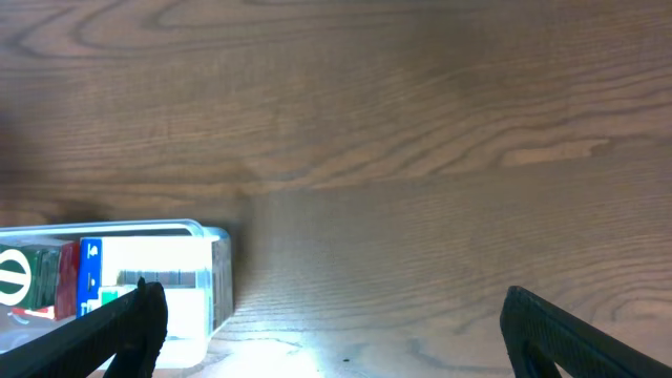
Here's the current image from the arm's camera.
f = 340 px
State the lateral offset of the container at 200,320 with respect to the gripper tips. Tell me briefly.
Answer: Something like 13.2 centimetres left.
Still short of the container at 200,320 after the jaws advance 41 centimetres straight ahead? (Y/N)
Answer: N
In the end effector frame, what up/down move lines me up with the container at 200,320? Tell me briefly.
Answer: A correction of 18.6 centimetres down.
